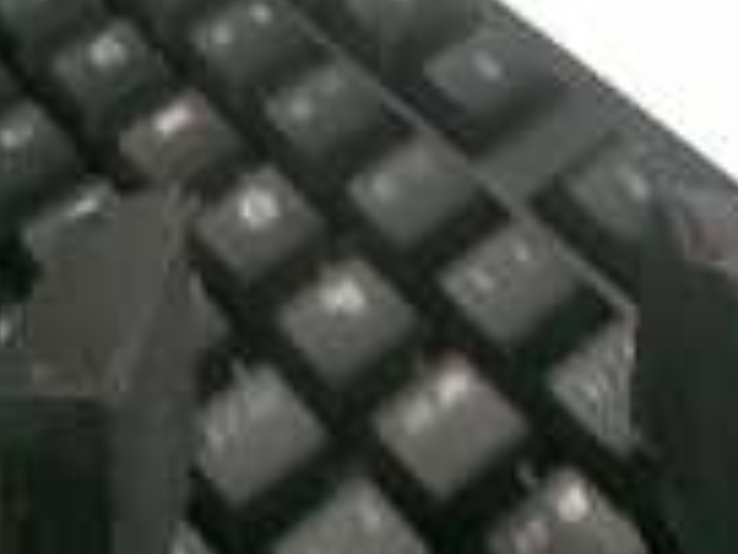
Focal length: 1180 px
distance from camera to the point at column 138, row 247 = 9.0 centimeters
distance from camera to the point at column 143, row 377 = 7.8 centimeters
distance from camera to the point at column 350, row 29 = 17.7 centimeters
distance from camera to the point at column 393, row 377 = 14.6 centimeters
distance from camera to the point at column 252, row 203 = 15.8 centimeters
